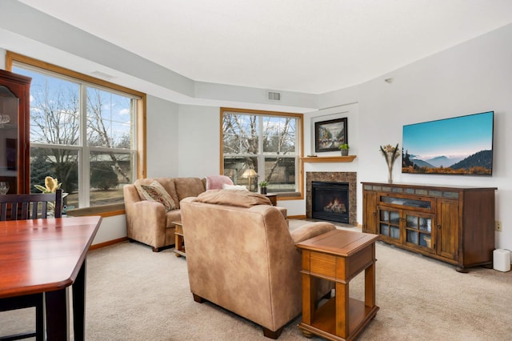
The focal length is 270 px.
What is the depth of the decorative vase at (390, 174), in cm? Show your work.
Opposite edges: (390, 165), (390, 183)
Actual size: about 28.4 cm
Apparent size = 183 - 165 = 18 px
Distance from the camera = focal length * actual size / apparent size = 270 * 28.4 / 18 = 426.0 cm
